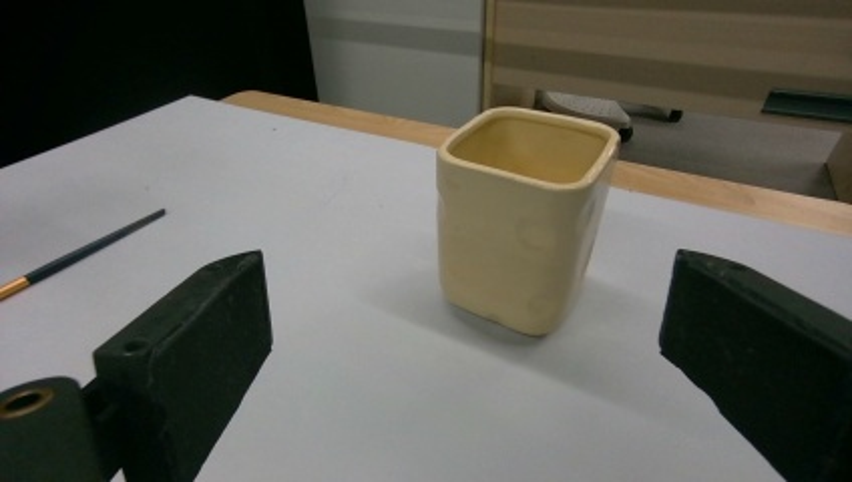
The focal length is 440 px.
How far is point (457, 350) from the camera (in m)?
0.26
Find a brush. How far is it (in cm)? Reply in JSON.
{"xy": [79, 254], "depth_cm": 34.2}
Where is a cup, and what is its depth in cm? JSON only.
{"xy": [523, 215], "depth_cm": 21.0}
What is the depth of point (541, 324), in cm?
25.1
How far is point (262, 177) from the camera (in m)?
0.43
